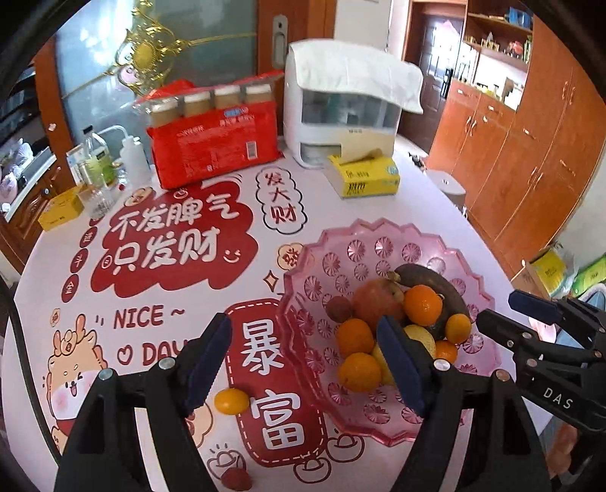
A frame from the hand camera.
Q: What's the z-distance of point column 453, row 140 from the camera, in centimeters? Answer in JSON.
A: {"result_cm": 149.4}
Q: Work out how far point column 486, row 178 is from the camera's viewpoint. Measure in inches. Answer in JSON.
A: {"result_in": 51.1}
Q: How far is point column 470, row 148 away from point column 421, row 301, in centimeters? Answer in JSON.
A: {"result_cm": 192.1}
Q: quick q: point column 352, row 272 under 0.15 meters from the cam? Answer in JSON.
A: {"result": false}
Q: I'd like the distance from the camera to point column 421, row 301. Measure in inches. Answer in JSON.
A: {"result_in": 8.2}
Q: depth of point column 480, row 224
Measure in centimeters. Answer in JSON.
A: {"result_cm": 145.8}
